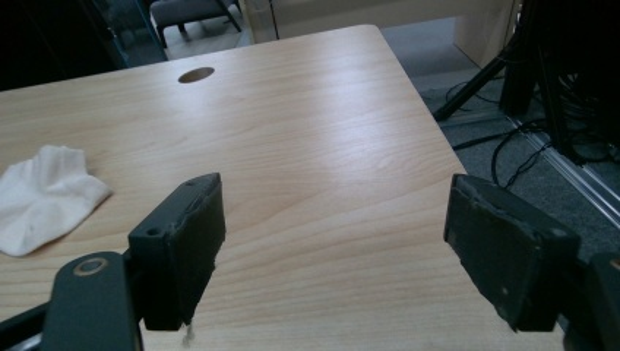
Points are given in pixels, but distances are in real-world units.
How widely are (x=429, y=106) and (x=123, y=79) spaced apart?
4.157ft

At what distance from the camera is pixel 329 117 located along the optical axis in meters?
0.278

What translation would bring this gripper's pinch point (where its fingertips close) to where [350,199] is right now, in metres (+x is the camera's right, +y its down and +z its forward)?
(0.017, 0.009, 0.087)

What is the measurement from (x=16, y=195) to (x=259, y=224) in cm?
23.2

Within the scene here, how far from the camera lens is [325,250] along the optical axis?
0.173 m

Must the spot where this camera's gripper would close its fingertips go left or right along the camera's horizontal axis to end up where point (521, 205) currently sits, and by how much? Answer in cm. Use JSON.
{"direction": "right", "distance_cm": 4.1}

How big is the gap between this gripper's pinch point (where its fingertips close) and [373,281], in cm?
6.6

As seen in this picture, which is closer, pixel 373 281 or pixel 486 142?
pixel 373 281

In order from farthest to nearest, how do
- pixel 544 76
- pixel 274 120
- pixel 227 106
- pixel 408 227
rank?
1. pixel 544 76
2. pixel 227 106
3. pixel 274 120
4. pixel 408 227

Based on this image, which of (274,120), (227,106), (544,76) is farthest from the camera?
(544,76)

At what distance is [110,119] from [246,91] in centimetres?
16.0

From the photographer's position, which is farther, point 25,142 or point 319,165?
point 25,142

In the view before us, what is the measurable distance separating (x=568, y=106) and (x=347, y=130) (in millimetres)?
1142

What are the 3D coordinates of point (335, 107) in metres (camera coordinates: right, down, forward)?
(0.024, -0.062, 0.290)

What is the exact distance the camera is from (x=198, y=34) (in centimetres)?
292.3

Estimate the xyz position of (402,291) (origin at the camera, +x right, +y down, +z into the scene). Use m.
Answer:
(0.043, 0.054, 0.147)

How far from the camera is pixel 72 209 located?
24.1 cm

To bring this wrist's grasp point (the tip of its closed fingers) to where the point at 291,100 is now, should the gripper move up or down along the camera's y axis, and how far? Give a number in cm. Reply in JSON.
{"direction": "up", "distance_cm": 8.1}

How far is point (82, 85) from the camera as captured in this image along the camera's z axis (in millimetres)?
478

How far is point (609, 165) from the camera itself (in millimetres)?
943

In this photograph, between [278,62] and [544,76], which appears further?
[544,76]

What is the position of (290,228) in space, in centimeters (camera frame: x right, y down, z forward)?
(-1.1, 3.2, 18.9)

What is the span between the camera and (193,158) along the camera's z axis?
266 mm

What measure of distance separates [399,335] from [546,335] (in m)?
0.051

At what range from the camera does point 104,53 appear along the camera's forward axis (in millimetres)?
1321

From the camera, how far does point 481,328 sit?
5.11 inches

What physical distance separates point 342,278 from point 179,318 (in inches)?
3.94
